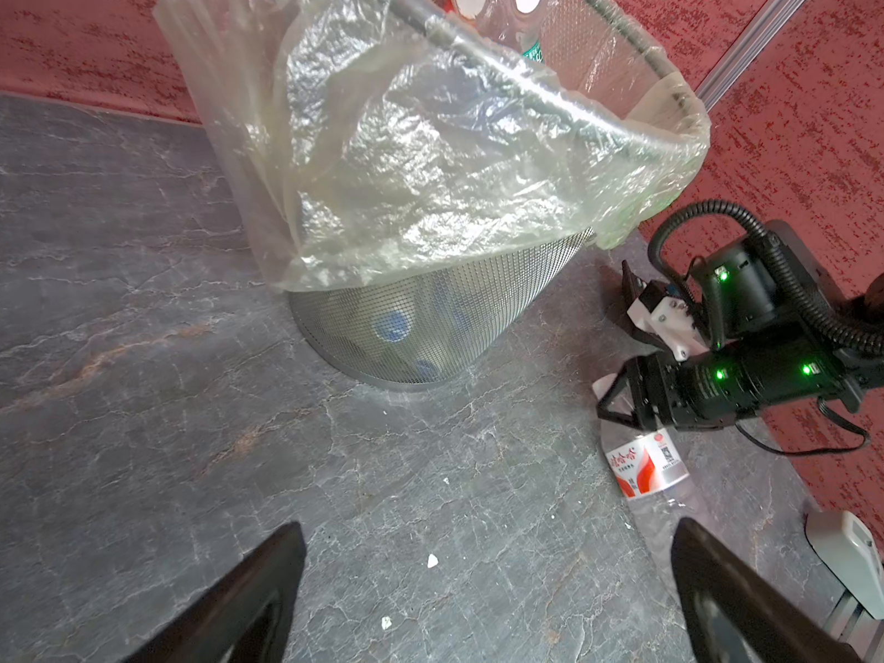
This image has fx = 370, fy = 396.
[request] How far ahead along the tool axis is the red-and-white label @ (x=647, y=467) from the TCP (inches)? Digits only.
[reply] 8.8
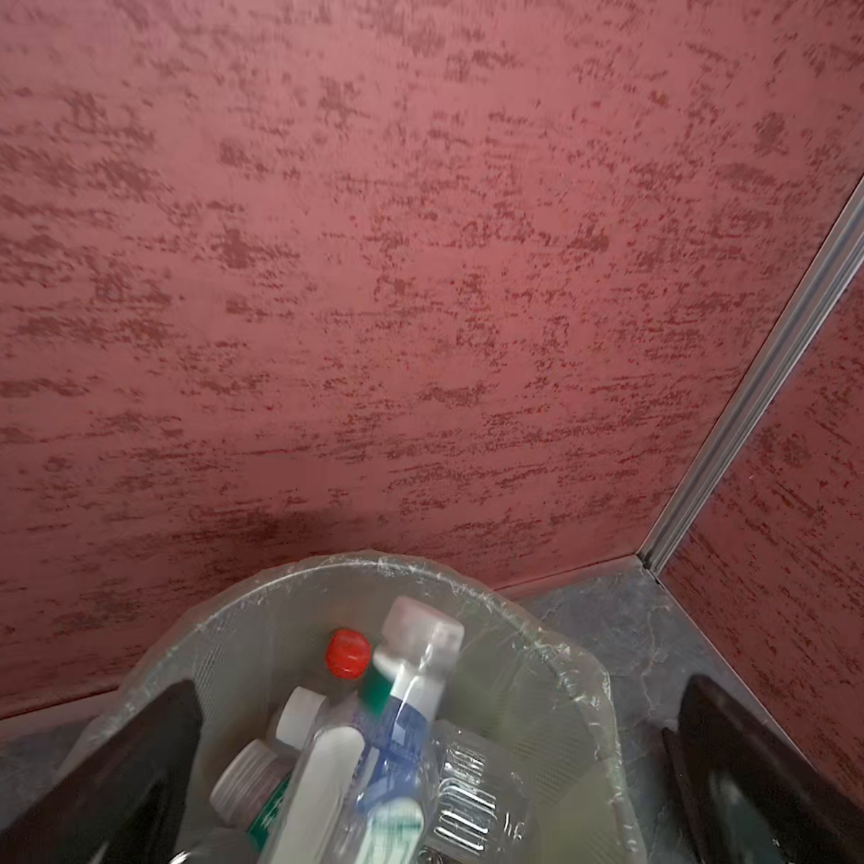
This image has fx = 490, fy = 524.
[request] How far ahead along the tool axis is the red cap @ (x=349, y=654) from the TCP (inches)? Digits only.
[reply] 6.7
